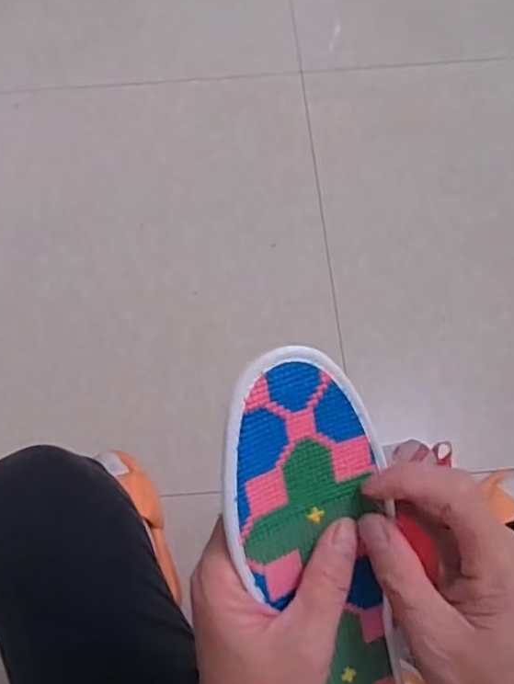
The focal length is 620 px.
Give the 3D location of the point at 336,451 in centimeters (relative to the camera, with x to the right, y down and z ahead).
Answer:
(3.3, 4.6, 25.3)

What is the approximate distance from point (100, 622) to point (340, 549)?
262 millimetres

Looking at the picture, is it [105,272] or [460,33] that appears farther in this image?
[460,33]

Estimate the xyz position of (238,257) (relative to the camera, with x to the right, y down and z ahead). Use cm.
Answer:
(-3.1, -14.1, 104.6)

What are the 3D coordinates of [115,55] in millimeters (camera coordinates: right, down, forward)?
(-283, -571, 1257)

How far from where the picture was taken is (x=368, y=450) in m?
0.26

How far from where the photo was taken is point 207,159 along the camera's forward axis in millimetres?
1142

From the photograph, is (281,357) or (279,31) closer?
(281,357)

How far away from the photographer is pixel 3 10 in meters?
1.34

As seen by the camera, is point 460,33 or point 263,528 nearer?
point 263,528

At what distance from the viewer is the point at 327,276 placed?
102.8 centimetres

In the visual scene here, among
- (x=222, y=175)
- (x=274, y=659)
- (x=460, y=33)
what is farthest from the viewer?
(x=460, y=33)

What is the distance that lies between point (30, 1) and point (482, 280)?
1114mm

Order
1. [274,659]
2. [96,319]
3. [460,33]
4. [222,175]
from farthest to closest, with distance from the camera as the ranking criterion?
1. [460,33]
2. [222,175]
3. [96,319]
4. [274,659]

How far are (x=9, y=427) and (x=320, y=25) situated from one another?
0.99 m

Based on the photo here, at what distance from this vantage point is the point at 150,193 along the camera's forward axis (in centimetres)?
110.5

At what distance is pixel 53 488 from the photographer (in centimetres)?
44.1

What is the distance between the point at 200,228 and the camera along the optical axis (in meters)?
1.08

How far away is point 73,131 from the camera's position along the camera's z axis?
45.79 inches

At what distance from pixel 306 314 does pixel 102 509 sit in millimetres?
602

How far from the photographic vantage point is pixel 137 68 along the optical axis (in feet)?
4.06

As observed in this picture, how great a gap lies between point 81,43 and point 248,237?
0.59 meters

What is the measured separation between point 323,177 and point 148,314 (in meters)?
0.41
